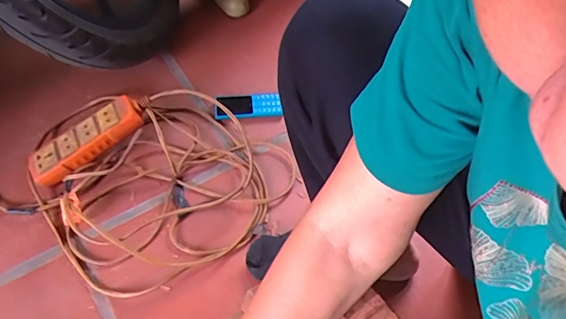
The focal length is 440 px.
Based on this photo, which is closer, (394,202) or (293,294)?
(394,202)

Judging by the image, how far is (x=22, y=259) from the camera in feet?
2.141

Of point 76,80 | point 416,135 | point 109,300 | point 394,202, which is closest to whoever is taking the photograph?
point 416,135

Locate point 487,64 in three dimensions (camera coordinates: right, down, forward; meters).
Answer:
(0.107, -0.050, 0.229)

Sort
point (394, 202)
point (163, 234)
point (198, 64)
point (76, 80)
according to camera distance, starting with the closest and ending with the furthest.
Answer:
point (394, 202) → point (163, 234) → point (76, 80) → point (198, 64)

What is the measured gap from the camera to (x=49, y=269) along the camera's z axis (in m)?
0.643

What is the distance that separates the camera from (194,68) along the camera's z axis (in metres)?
0.906

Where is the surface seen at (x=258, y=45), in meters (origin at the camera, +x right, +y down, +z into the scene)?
(-0.055, -0.256, 0.989)

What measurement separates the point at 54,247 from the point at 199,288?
0.748 feet

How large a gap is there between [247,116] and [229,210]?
7.69 inches

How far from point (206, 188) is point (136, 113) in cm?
16.4

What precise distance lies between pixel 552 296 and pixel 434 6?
0.186 metres

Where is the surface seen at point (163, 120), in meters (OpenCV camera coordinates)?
(-0.217, -0.072, 0.800)

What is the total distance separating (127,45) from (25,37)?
0.169 metres

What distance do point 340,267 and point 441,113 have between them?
0.143 meters

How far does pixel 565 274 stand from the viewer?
26.2 centimetres

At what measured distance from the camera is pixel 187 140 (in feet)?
2.517

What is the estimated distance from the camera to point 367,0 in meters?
0.337

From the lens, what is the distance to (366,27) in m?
0.338

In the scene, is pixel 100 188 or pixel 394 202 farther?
pixel 100 188

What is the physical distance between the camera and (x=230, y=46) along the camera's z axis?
0.935 metres

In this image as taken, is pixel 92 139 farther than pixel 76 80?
No

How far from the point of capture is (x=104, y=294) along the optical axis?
62.2 cm
